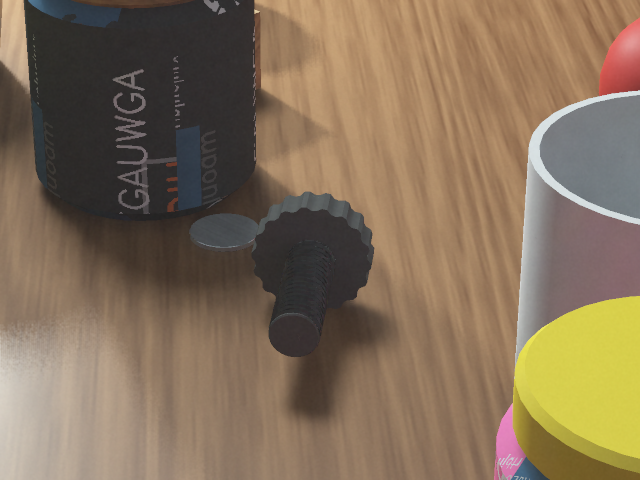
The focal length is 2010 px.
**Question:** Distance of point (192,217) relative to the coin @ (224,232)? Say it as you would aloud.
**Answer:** two centimetres

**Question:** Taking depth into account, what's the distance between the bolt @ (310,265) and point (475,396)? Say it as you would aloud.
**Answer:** seven centimetres

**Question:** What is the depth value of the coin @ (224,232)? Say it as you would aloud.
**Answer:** sixty-nine centimetres

